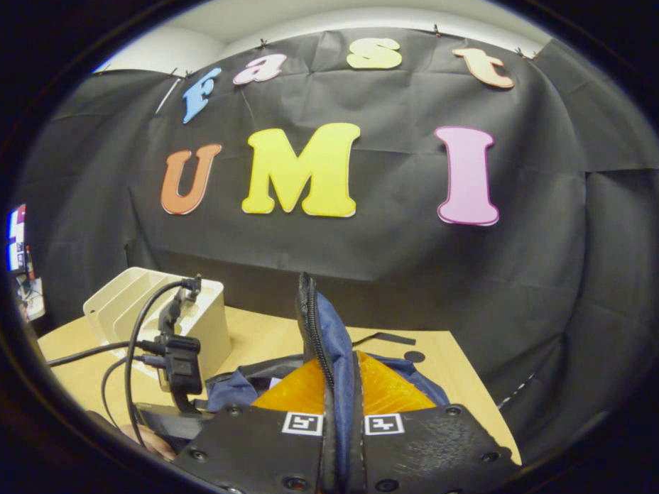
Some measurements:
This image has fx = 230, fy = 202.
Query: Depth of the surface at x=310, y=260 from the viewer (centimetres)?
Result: 63.8 cm
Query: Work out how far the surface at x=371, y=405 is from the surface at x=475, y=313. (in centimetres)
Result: 63.7 cm
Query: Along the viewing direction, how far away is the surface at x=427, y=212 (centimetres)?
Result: 53.5 cm
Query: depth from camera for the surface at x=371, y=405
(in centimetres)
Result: 7.1 cm
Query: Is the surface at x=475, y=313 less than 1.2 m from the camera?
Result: Yes
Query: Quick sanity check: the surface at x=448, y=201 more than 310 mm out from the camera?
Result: Yes
